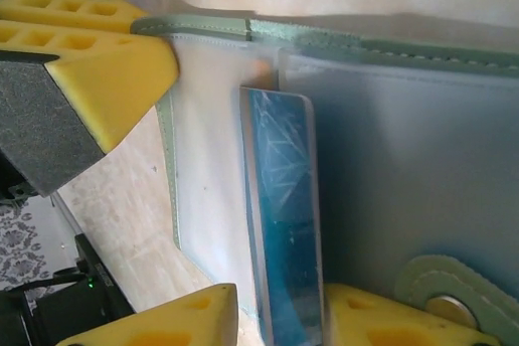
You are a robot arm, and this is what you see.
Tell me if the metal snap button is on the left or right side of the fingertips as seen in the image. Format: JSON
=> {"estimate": "right"}
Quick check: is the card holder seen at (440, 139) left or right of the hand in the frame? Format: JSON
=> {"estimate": "right"}
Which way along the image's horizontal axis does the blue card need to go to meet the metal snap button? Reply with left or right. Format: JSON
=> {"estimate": "right"}
